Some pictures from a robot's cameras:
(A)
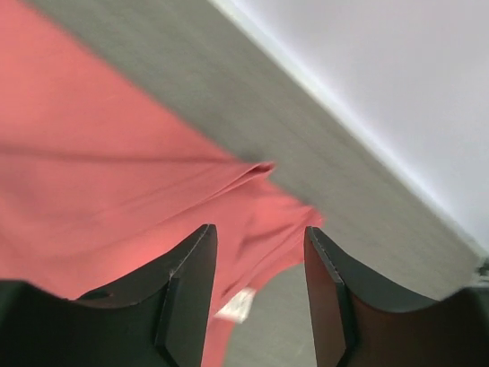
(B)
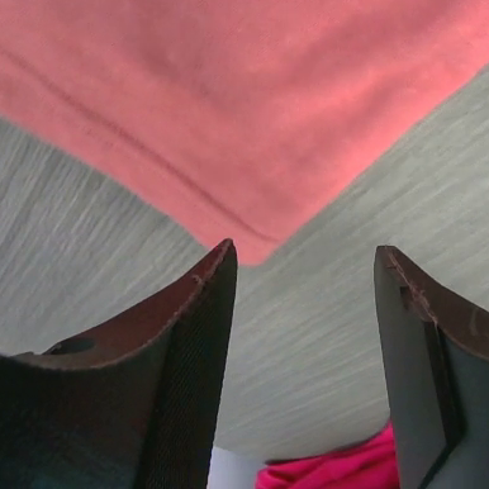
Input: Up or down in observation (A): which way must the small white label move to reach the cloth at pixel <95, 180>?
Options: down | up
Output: up
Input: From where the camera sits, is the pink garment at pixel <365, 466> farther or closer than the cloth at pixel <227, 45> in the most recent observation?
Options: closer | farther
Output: farther
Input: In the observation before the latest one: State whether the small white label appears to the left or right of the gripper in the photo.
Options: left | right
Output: left
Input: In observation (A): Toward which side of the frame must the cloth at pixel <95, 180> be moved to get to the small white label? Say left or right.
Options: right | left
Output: right
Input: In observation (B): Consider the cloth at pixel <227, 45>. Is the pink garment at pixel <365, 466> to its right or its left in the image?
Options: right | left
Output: right
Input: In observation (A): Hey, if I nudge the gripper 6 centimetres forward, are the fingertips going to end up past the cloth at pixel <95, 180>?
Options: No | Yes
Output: No
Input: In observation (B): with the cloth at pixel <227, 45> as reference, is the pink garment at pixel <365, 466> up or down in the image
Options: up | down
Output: down
